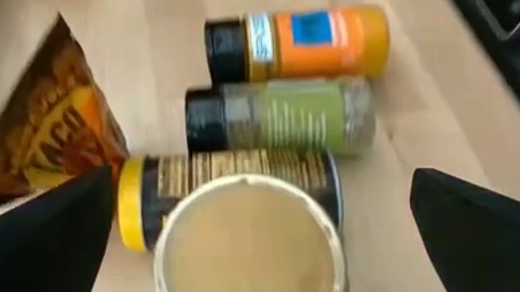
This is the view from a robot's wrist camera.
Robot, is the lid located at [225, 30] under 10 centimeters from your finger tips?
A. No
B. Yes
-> A.
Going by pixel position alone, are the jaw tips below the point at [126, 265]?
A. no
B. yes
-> A.
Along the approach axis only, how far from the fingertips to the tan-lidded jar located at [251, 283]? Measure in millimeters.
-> 8 millimeters
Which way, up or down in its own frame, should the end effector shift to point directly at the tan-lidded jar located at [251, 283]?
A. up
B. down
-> B.
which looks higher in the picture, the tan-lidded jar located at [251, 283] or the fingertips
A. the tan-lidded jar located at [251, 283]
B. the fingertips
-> B.
